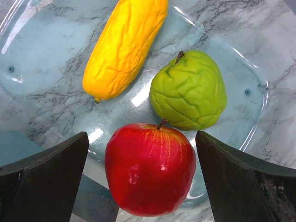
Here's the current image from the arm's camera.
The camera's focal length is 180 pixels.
| the blue tray near (41, 69) depth along approach from the fingertips | 9 cm |
| the long yellow fruit near (125, 46) depth along approach from the fingertips | 6 cm |
| the wrinkled green fruit near (189, 90) depth along approach from the fingertips | 2 cm |
| the blue tray near (41, 69) L-R distance from jaws | left: 11 cm |
| gripper lateral delta to the wrinkled green fruit near (189, 90) | right: 4 cm |
| the long yellow fruit near (125, 46) side relative to gripper (left/right) | left |
